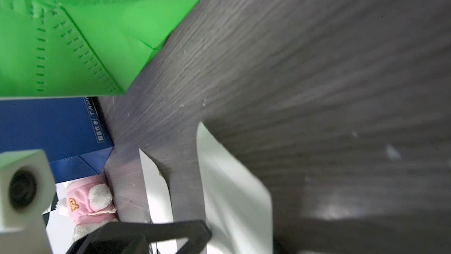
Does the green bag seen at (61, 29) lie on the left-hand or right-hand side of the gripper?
left
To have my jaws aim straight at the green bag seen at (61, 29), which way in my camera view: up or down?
up
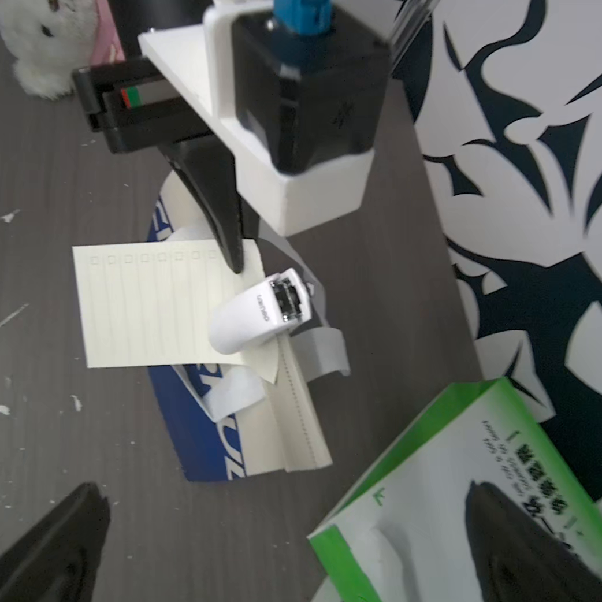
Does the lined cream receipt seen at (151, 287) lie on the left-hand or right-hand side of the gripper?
left
